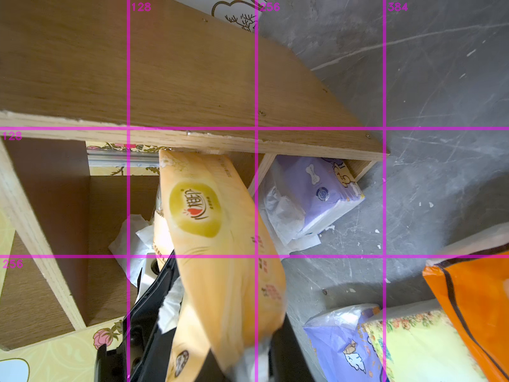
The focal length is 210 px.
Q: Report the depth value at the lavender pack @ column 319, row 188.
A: 24.2 cm
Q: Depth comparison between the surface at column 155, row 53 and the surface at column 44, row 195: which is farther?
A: the surface at column 155, row 53
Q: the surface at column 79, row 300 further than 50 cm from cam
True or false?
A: false
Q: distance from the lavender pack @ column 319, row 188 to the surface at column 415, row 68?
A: 15.6 cm
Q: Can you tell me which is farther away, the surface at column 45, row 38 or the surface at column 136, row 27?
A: the surface at column 136, row 27
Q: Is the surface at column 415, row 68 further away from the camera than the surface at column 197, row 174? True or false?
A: true
